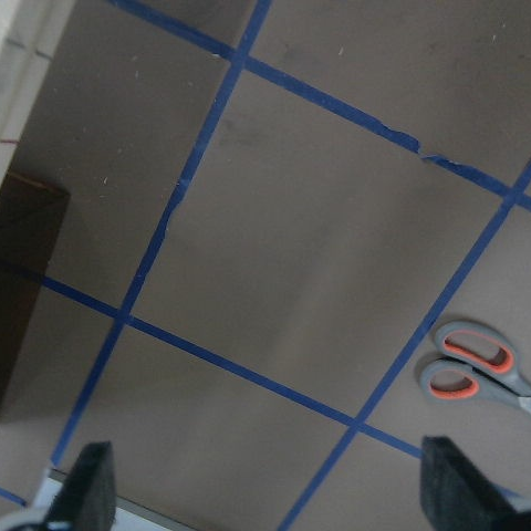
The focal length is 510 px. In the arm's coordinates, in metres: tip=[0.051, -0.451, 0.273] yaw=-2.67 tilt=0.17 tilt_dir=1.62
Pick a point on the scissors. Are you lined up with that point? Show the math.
Scissors: pixel (492, 378)
Spot straight below the gripper: (265, 250)
Gap right in the picture ≈ 0.198 m
Gap up in the picture ≈ -0.119 m
Picture right, in the arm's axes = (cos(yaw), sin(yaw)) = (cos(-2.67), sin(-2.67)) = (-0.891, -0.454)
Picture up, in the arm's axes = (-sin(yaw), cos(yaw)) = (0.454, -0.891)
Move = gap right × picture right + gap up × picture up = 0.198 × (-0.891, -0.454) + (-0.119) × (0.454, -0.891) = (-0.230, 0.016) m
Goal = tip + move = (0.051, -0.451) + (-0.230, 0.016) = (-0.179, -0.435) m
Distance to move = √((-0.230)² + 0.016²) = 0.231 m
Lined up (within 0.02 m)? 0.231 ≥ 0.02, so no
